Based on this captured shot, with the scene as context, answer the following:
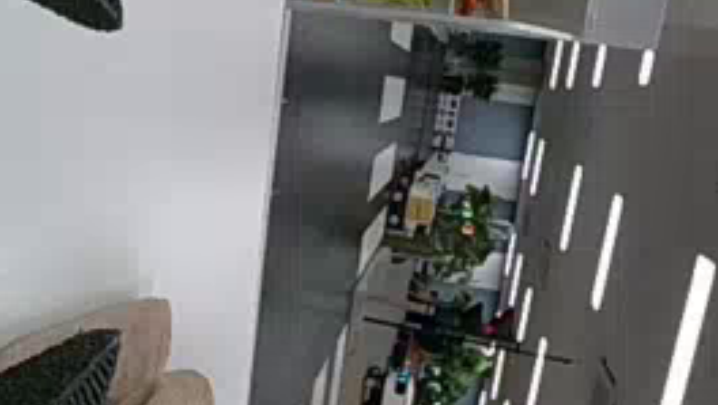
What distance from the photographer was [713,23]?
1.867m

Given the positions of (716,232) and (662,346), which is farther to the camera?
(662,346)

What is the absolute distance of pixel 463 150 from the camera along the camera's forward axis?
1265.5 cm

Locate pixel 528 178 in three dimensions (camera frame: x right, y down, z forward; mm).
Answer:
(3385, -495, 11731)

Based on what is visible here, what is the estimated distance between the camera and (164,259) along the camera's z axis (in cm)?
43.6

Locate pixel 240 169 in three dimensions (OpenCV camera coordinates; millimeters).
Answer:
(-110, -31, 549)

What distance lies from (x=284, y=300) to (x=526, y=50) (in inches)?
420.68

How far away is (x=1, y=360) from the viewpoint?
0.281 m

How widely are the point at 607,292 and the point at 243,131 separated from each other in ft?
20.921

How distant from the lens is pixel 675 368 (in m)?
4.132

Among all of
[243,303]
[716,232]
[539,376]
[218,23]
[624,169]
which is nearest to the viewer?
[218,23]

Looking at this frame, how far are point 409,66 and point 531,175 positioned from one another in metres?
4.473

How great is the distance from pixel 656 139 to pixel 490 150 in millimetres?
7195

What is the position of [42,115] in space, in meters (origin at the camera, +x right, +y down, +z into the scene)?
(-0.155, -0.043, 0.284)

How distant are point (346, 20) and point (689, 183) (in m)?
2.889

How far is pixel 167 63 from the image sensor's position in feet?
1.278

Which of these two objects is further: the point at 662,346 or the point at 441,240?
the point at 441,240

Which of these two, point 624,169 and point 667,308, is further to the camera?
point 624,169

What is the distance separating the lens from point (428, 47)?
1011.2 centimetres

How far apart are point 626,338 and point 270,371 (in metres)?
3.376

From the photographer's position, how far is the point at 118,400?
0.370m

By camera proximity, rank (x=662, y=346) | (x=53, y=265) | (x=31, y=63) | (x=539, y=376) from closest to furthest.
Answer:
(x=31, y=63), (x=53, y=265), (x=662, y=346), (x=539, y=376)

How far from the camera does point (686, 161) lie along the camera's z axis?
457.0 centimetres
